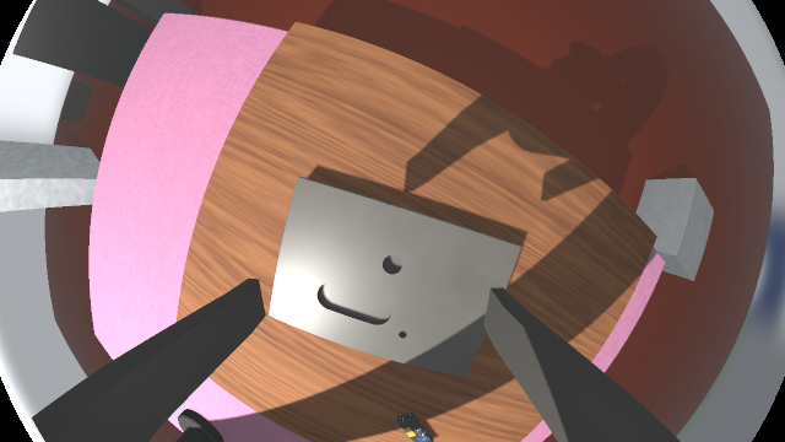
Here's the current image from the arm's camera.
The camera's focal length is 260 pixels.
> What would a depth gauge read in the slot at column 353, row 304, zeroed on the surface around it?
About 7 millimeters
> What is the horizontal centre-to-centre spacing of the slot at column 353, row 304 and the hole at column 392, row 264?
About 46 millimeters
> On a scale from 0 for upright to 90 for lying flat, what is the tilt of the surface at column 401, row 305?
About 90 deg
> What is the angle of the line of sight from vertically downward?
About 6 deg
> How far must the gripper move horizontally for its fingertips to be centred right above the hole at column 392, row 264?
About 6 millimeters
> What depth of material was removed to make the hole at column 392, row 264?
About 9 millimeters
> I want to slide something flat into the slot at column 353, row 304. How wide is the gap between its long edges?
About 24 millimeters
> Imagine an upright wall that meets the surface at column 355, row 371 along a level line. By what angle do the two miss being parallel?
About 90 deg
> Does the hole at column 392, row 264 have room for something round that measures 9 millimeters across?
Yes
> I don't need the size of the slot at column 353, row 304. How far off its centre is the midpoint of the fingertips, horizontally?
About 47 millimeters
